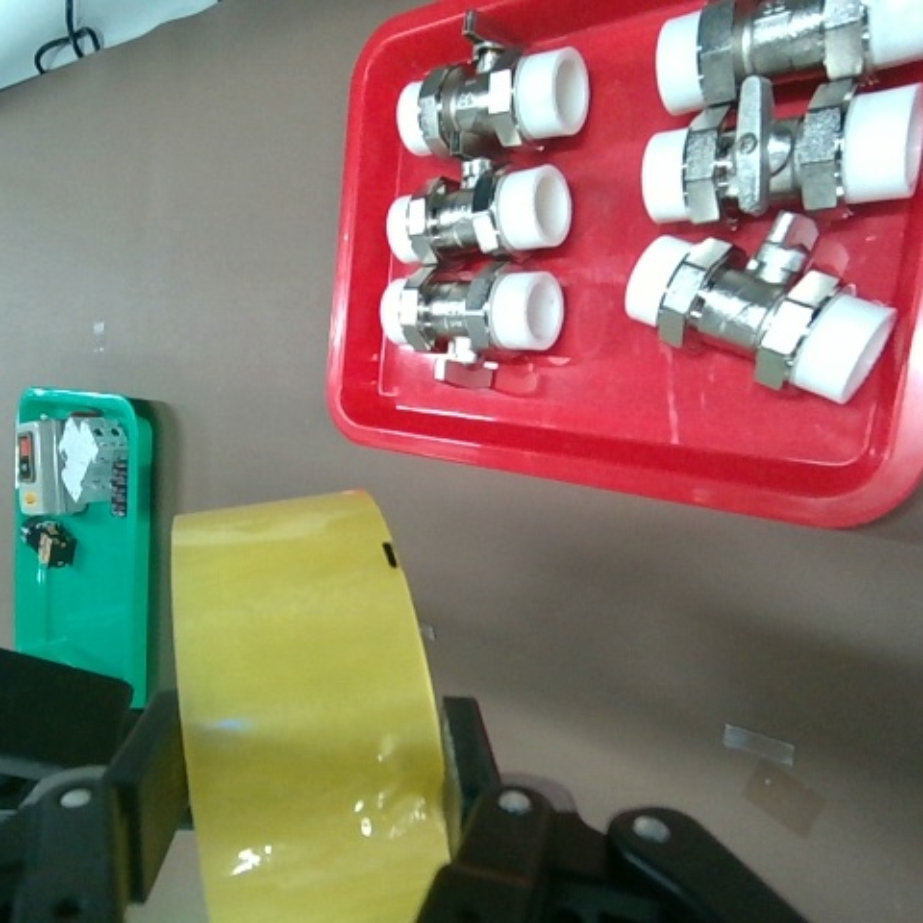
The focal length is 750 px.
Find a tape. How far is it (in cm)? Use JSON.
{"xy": [299, 654], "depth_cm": 14.1}
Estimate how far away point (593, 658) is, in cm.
40.7
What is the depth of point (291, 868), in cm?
13.6
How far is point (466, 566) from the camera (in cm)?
46.3
